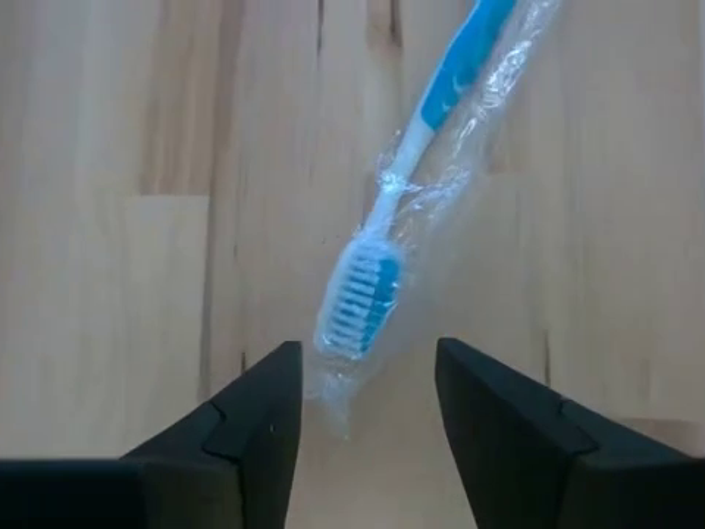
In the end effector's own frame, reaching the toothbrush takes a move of 0.003 metres to the left, 0.007 metres up and 0.012 metres forward.
